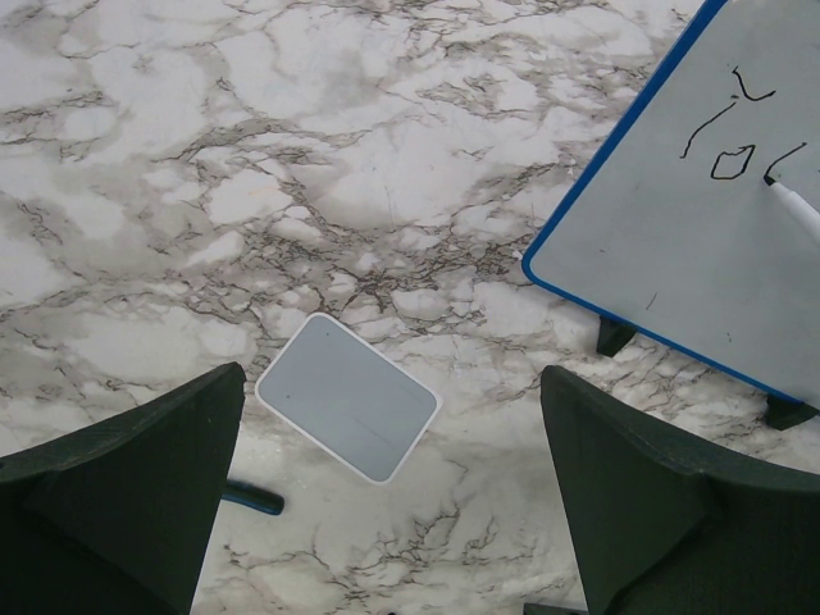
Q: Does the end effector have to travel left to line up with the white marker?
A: No
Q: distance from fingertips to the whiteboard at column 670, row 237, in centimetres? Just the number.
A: 21.0
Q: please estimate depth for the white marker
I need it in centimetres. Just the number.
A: 23.9
